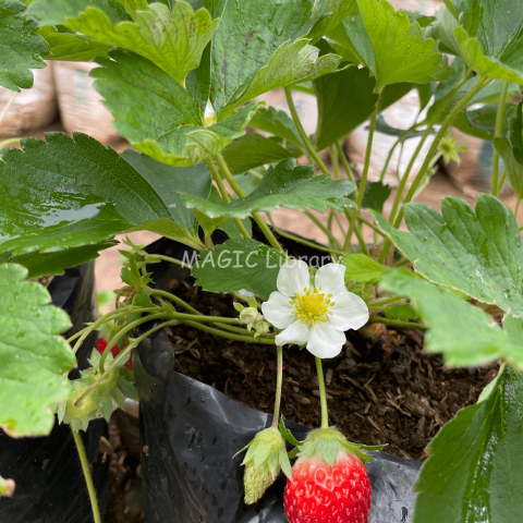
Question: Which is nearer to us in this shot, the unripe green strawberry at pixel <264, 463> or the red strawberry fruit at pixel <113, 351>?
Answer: The unripe green strawberry.

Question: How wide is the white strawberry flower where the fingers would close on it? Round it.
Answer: 3 centimetres.

